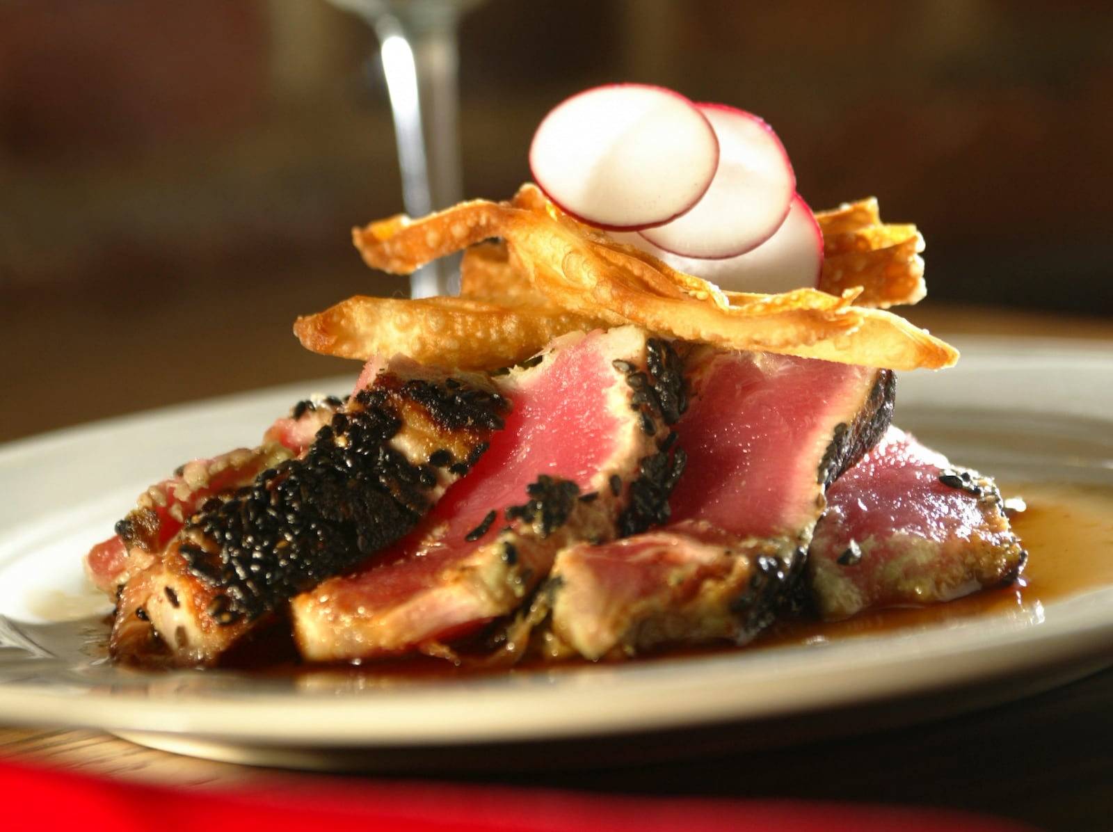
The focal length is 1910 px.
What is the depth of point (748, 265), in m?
0.303
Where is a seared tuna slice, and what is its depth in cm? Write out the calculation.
Pixel: (306, 515)
Opposite edges: (113, 655), (487, 385)
Size in the image = √((487 - 113)² + (655 - 385)²) = 461 px
Actual size ≈ 6.6 cm
Depth = focal length · actual size / size in the image = 1910 · 6.6 / 461 = 27.3 cm
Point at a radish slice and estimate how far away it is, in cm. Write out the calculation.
Pixel: (759, 261)
Opposite edges: (617, 239), (821, 252)
Size in the image = √((821 - 617)² + (252 - 239)²) = 204 px
Actual size ≈ 3.3 cm
Depth = focal length · actual size / size in the image = 1910 · 3.3 / 204 = 30.9 cm
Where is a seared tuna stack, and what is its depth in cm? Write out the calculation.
Pixel: (554, 513)
Opposite edges: (94, 553), (982, 479)
Size in the image = √((982 - 94)² + (553 - 479)²) = 891 px
Actual size ≈ 12.9 cm
Depth = focal length · actual size / size in the image = 1910 · 12.9 / 891 = 27.7 cm
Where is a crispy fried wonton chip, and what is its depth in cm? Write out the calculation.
Pixel: (632, 291)
Opposite edges: (356, 238), (953, 349)
Size in the image = √((953 - 356)² + (349 - 238)²) = 607 px
Actual size ≈ 9.0 cm
Depth = focal length · actual size / size in the image = 1910 · 9.0 / 607 = 28.3 cm
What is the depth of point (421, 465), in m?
0.278
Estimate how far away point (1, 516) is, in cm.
35.8
